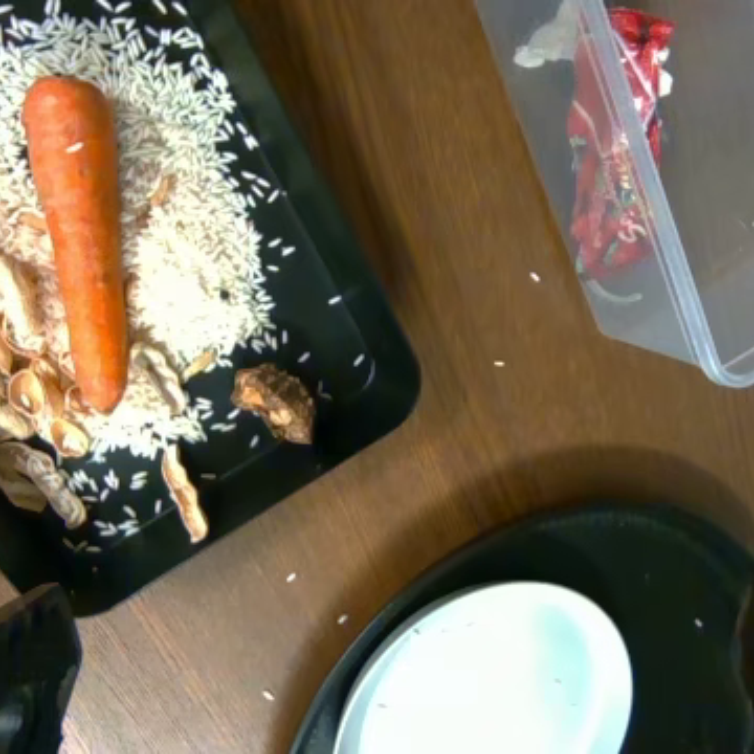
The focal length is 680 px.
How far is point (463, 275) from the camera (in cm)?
34.9
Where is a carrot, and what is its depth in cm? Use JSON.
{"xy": [68, 112], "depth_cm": 24.9}
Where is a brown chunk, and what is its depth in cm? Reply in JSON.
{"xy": [273, 396], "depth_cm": 30.6}
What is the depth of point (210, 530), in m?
0.305
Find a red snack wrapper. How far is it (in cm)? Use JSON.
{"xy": [608, 227], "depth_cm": 31.3}
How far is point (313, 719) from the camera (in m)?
0.351
